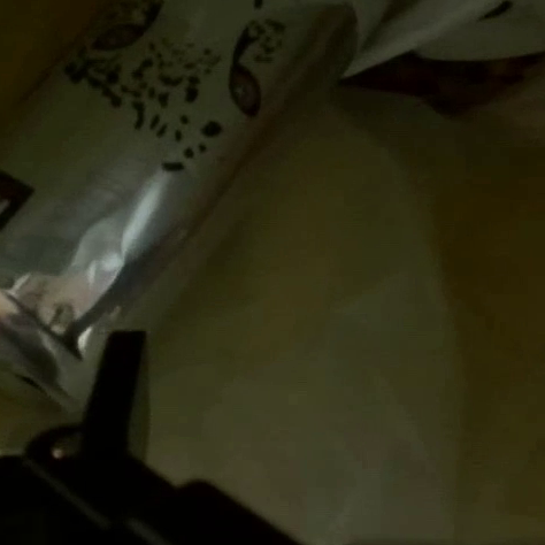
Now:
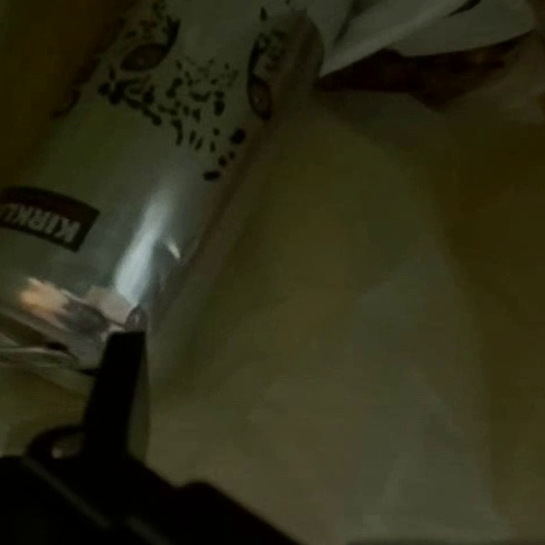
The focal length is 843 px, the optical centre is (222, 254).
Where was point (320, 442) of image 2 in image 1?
[272, 458]
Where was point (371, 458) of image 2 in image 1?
[325, 482]
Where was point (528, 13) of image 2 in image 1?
out of view
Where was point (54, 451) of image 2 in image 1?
on the gripper
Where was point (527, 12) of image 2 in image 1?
out of view
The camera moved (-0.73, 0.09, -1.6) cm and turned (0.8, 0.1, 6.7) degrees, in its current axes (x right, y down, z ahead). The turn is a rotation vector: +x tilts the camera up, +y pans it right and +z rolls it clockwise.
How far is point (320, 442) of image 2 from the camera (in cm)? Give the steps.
Same point in image 1: (272, 458)
Lens distortion: small
Without the rotation = (272, 458) rotated by (-0.8, -0.1, -6.7) degrees = (295, 463)
Disparity in x = 295 − 320 = -25 px
Pixels from centre = 295 − 222 = 73 px
Depth = (focal length × move right − pixels from centre × move ahead) ÷ disparity = (843 × (-0.73) − 73 × (-1.6)) ÷ (-25) = (-615.39 − (-116.8)) ÷ (-25) = -498.59 ÷ (-25) = 19.9 cm
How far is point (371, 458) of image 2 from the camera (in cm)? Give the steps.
Same point in image 1: (325, 482)
Lens distortion: small
Without the rotation = (325, 482) rotated by (-0.8, -0.1, -6.7) degrees = (351, 481)
Disparity in y = 481 − 458 = 23 px
Pixels from centre = 481 − 254 = 227 px
Depth = (focal length × move down − pixels from centre × move ahead) ÷ disparity = (843 × 0.09 − 227 × (-1.6)) ÷ 23 = (75.87 − (-363.2)) ÷ 23 = 439.07 ÷ 23 = 19.1 cm
